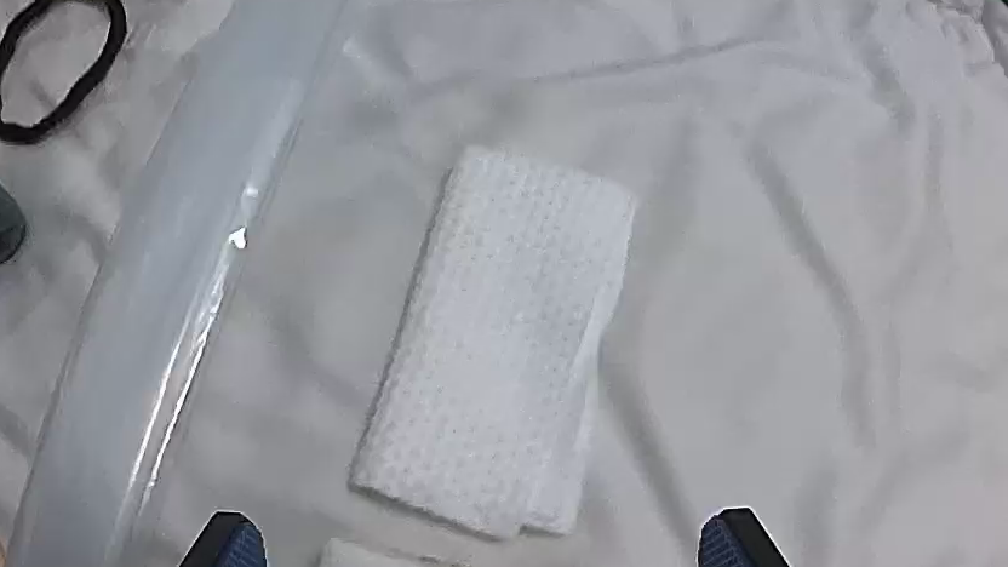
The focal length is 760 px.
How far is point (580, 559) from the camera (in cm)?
19.5
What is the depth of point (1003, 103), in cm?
26.1
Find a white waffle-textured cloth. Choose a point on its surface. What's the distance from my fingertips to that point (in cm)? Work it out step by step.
Where the fingertips would meet: at (483, 536), depth ≈ 12.9 cm
White waffle-textured cloth: at (481, 425), depth ≈ 20.8 cm
Forward = object depth - fingertip depth = 20.8 - 12.9 = 7.9 cm
Right of the fingertips ≈ 0.0 cm
Down from the fingertips ≈ -0.9 cm
Distance = √(forward² + right² + down²) = √(7.9² + 0.0² + (-0.9)²) = 8.0 cm
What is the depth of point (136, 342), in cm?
21.7
